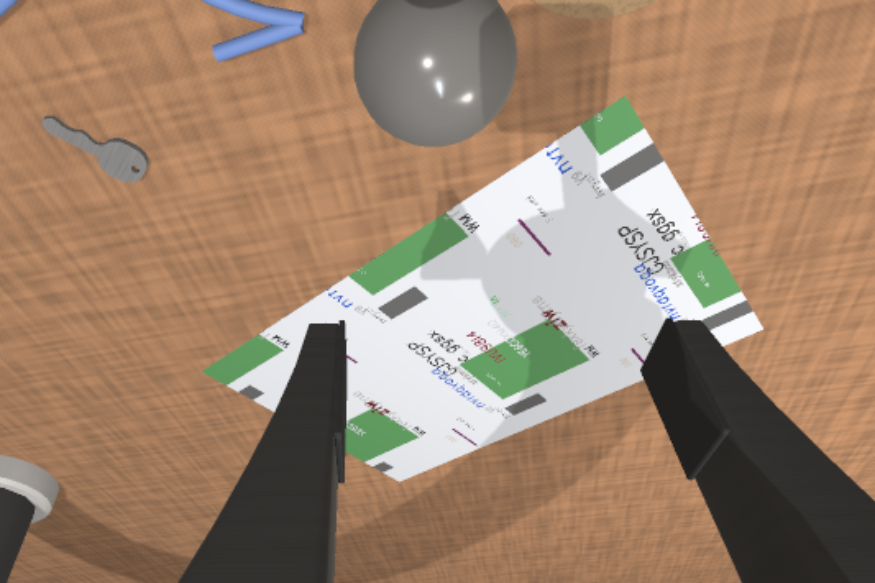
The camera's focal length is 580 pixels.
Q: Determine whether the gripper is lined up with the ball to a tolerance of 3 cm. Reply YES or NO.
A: YES
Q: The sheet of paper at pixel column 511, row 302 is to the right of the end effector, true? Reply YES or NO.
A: YES
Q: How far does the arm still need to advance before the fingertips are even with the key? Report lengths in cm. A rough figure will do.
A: 16 cm forward.
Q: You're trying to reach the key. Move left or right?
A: Easy: left.
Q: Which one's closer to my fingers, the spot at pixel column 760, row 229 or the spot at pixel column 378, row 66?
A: The spot at pixel column 378, row 66 is closer.
